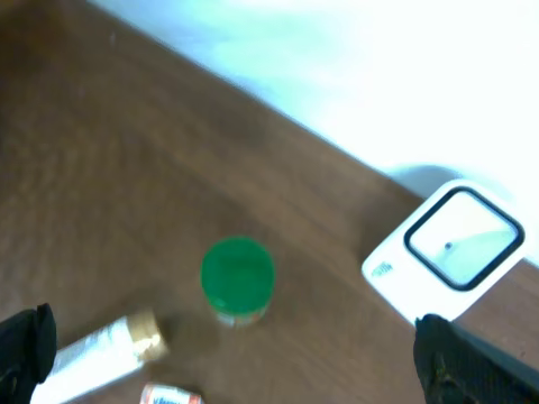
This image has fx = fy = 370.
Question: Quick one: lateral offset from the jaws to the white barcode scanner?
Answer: right 208mm

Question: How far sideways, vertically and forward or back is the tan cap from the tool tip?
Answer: left 72mm, then down 182mm, then forward 175mm

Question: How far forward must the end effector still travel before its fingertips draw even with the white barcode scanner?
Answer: approx. 213mm

